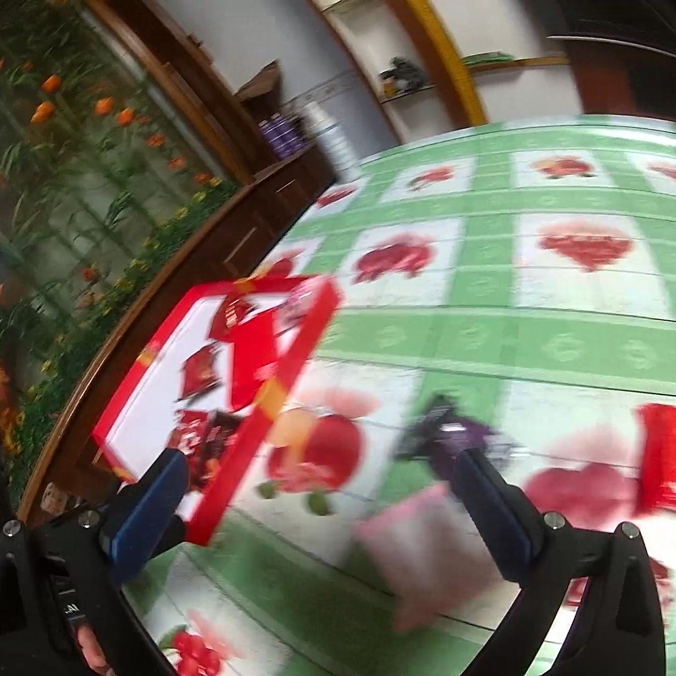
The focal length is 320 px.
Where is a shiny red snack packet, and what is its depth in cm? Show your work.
Pixel: (234, 308)
Endpoints: (210, 339), (244, 296)
Apparent span = √((244 − 210)² + (339 − 296)²) = 55 px
Actual span ≈ 6.5 cm
Distance = focal length × actual span ÷ apparent span = 320 × 6.5 ÷ 55 = 37.8 cm
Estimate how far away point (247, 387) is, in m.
0.28
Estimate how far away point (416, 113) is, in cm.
109.3
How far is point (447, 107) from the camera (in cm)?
98.1
